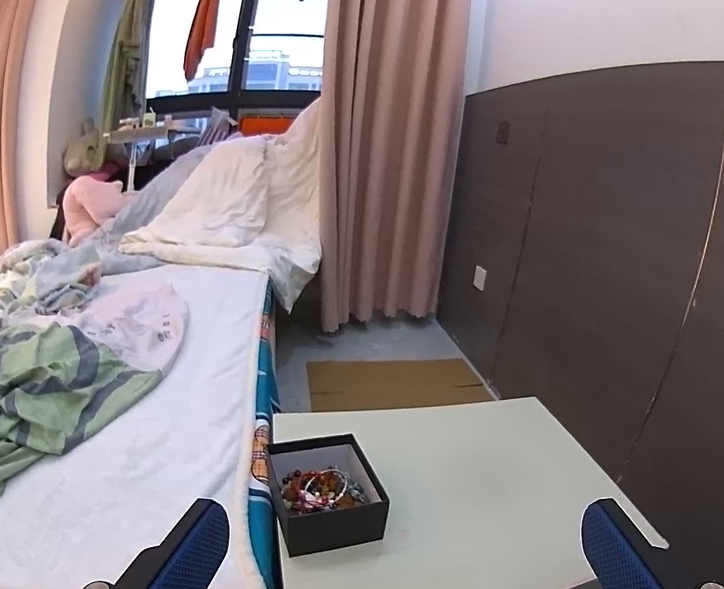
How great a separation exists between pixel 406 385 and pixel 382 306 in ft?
1.900

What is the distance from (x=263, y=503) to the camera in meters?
0.427

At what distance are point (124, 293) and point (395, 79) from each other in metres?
1.364

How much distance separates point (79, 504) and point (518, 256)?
4.668 feet

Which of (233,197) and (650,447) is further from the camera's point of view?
(233,197)

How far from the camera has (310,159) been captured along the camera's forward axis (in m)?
1.953

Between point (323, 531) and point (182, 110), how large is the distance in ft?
9.425

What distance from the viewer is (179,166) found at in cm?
183.6

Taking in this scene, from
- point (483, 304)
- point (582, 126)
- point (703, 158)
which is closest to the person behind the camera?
point (703, 158)

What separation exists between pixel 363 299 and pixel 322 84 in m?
0.985

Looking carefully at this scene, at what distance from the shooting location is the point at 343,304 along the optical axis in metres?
1.920

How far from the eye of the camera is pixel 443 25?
1648mm

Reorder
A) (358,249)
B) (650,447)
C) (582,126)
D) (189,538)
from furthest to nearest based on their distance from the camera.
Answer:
(358,249), (582,126), (650,447), (189,538)

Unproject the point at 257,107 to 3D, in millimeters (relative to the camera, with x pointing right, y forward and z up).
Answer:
(-710, 2596, 1276)

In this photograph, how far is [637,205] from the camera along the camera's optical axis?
0.852 m

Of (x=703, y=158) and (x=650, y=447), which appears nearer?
(x=703, y=158)

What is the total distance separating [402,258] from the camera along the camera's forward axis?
1.984m

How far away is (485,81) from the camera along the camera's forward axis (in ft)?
5.806

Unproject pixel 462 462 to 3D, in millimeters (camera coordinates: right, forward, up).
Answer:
(131, 510, -217)

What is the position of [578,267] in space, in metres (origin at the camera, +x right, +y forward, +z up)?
(0.602, 1.085, 0.096)

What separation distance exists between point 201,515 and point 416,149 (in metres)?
1.880

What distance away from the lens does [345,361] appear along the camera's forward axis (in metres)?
1.719

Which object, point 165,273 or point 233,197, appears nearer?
point 165,273
